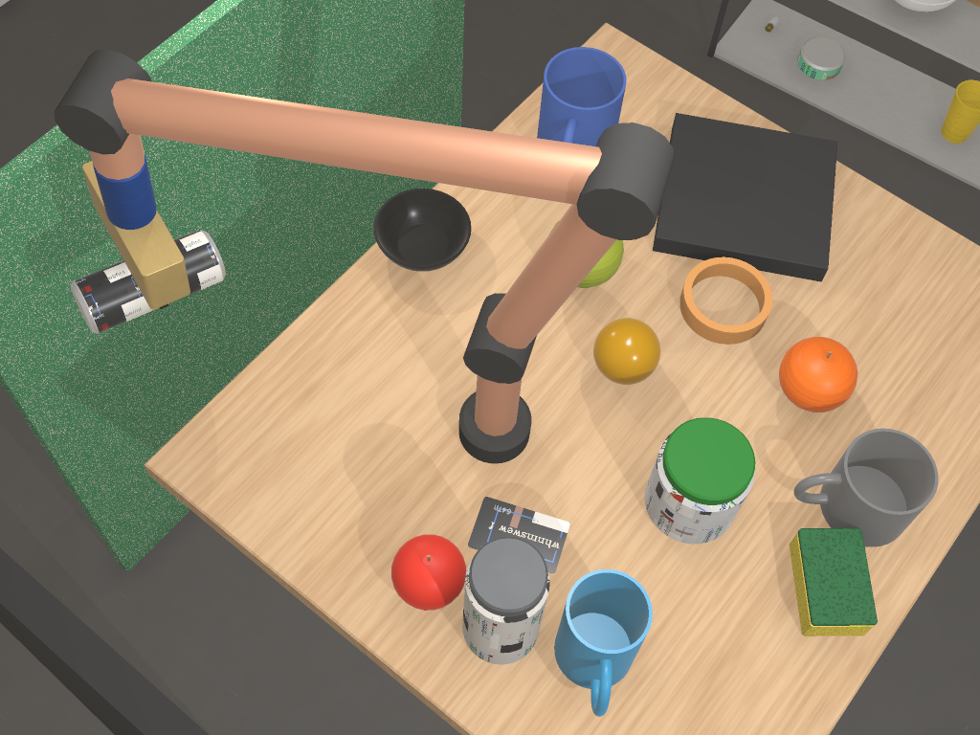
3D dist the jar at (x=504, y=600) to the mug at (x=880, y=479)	0.44 m
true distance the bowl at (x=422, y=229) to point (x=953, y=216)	1.29 m
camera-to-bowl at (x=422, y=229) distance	1.33 m
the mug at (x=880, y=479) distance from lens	1.20 m
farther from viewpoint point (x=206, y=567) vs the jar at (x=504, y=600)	Point (x=206, y=567)
